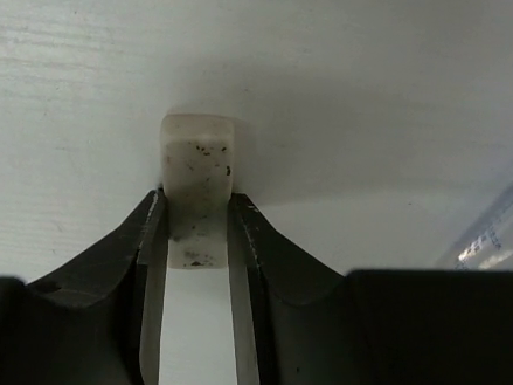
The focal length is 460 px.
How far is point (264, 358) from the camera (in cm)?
7.1
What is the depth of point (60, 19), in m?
0.116
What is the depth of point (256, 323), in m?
0.077
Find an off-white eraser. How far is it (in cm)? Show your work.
Location: (196, 143)
Opposite edges: (165, 191), (230, 191)
Size in pixels = 230 - 165 = 65 px
Real size ~ 1.9 cm
Depth = focal length * real size / size in pixels = 460 * 1.9 / 65 = 13.4 cm
